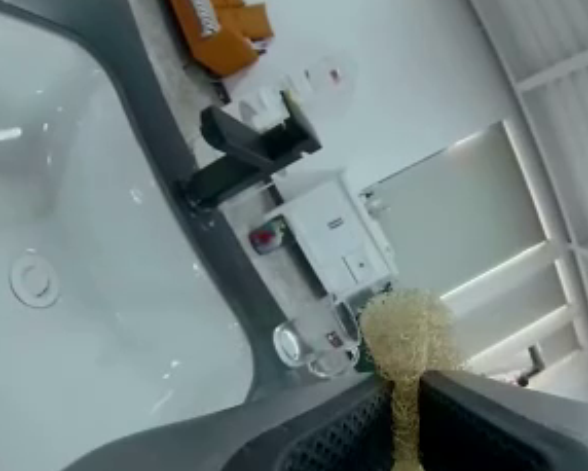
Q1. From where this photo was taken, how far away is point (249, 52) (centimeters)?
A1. Maybe 269.8 cm.

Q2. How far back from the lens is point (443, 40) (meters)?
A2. Point (443, 40) sits about 2.520 m away.

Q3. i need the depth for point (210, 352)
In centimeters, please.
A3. The camera is 32.3 cm from point (210, 352).

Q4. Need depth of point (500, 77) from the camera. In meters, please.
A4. That's 2.479 m.

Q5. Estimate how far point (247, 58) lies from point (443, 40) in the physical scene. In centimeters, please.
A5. Close to 191.9 cm.

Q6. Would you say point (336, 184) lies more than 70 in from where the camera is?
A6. Yep.

